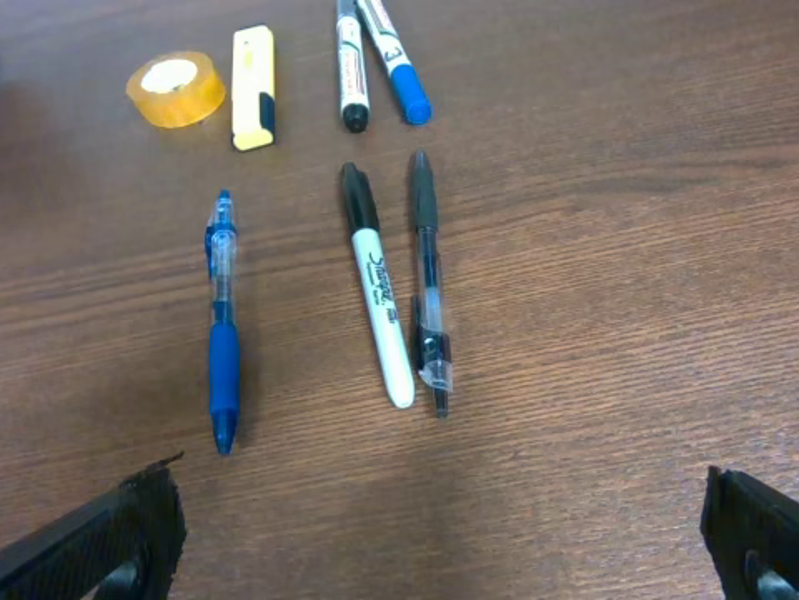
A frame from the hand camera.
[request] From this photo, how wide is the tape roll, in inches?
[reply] 2.1 inches
